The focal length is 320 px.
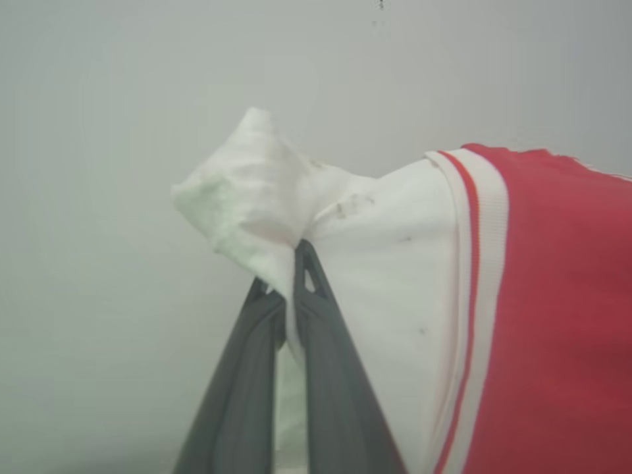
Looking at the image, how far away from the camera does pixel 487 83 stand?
377 mm

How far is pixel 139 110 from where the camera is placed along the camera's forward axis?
0.339 m

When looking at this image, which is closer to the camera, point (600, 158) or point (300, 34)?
point (300, 34)

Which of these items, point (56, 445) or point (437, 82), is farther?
point (56, 445)

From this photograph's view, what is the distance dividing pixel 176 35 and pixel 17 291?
374 mm

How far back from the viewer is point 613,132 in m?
0.402

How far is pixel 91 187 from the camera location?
35.6 cm

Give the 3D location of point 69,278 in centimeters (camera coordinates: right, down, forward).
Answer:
(-31.2, 5.2, 39.3)

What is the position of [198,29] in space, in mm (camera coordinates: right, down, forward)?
(-126, -223, 331)

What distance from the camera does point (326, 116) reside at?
36.5cm

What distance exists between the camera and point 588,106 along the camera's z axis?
15.45 inches

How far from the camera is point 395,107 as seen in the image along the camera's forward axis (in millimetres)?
370

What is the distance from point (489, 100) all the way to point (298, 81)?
225 mm

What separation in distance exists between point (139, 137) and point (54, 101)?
9.4 cm

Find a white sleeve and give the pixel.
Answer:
(399, 249)

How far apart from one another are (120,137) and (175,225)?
11.4 cm

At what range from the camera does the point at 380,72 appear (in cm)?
36.5
